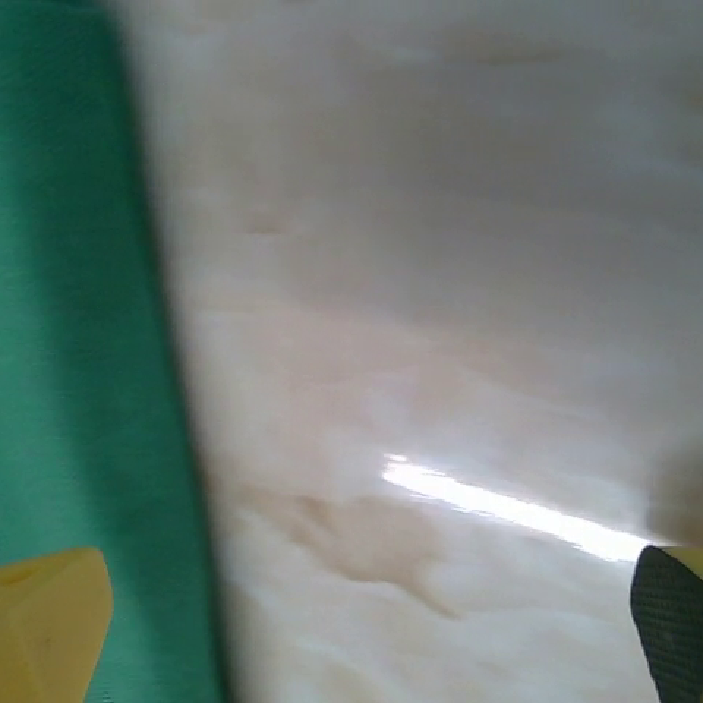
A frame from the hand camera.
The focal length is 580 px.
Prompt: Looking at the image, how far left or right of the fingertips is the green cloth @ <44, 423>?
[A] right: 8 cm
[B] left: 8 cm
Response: [B] left: 8 cm

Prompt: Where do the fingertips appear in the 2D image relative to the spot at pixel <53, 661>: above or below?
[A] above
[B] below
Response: [A] above

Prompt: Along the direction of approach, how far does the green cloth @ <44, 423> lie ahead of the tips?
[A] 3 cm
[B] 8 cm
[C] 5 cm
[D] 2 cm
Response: [C] 5 cm

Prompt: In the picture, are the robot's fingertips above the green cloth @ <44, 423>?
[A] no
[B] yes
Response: [A] no

